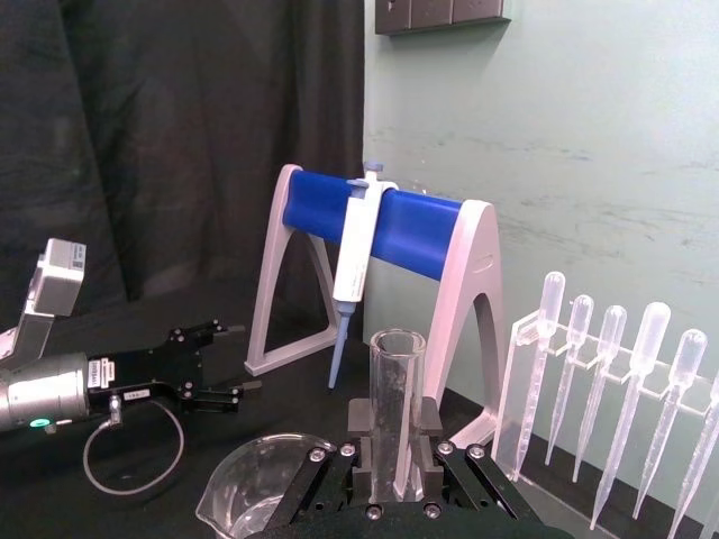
What is the distance between the camera and the point at (688, 193) in centimeters?
=> 58.8 centimeters
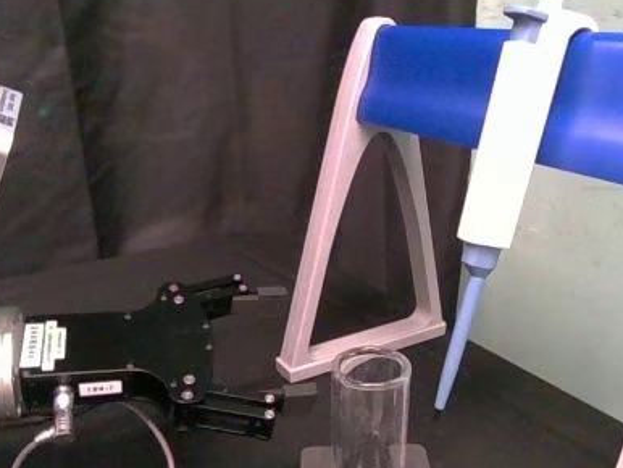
What is the distance between the camera and the point at (546, 263) in centimeters?
=> 85.1 centimeters
